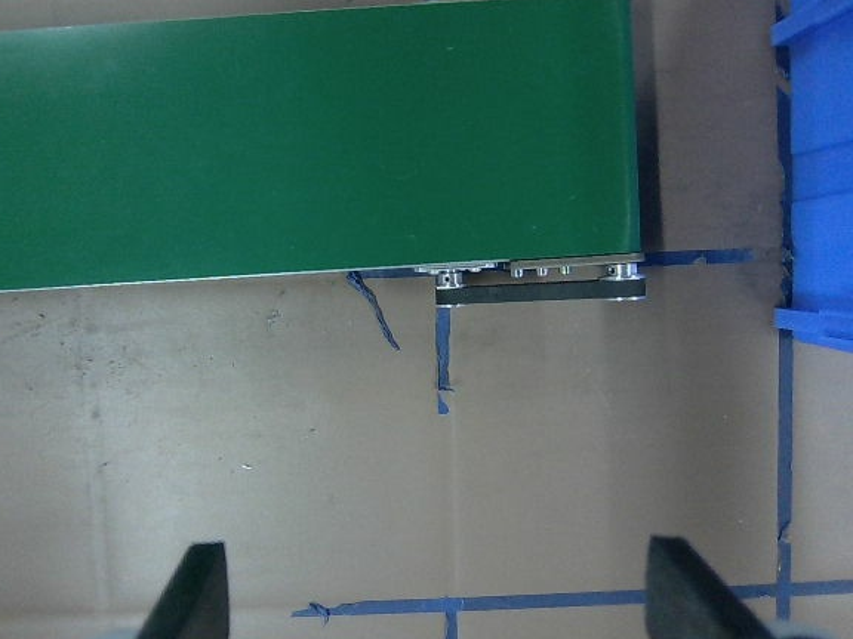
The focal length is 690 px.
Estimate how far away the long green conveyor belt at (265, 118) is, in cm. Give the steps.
True size: about 14.8 cm
Endpoints: (259, 14), (274, 273)
Size in pixels = sqrt((274 - 259)^2 + (273 - 14)^2) = 259 px
Depth = focal length * true size / size in pixels = 690 * 14.8 / 259 = 39.4 cm
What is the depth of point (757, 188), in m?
0.47
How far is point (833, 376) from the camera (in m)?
0.48
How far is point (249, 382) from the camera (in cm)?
48.0
